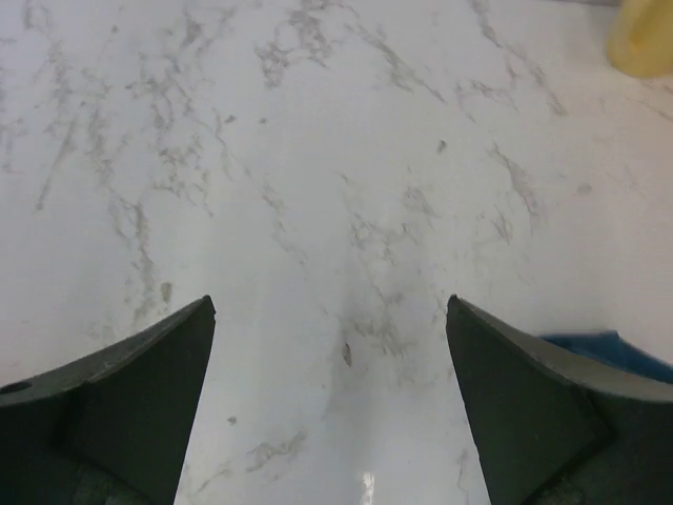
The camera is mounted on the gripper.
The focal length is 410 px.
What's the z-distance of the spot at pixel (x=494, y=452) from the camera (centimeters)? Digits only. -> 10.7
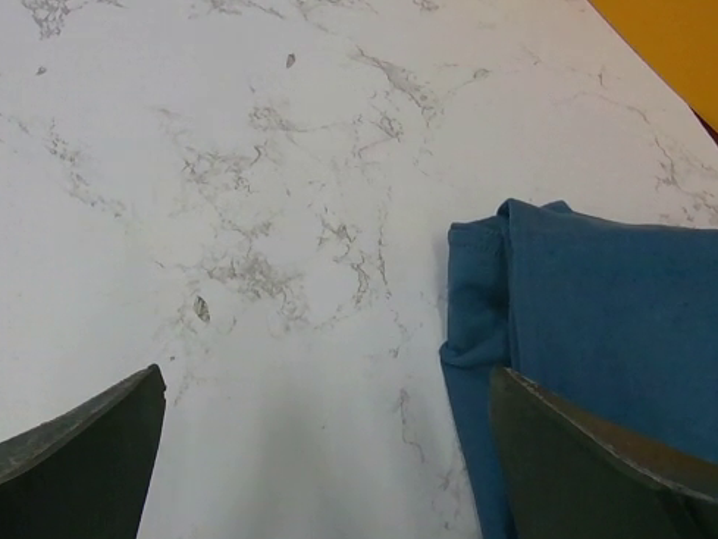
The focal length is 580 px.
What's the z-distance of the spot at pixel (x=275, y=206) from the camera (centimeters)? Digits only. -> 27.6
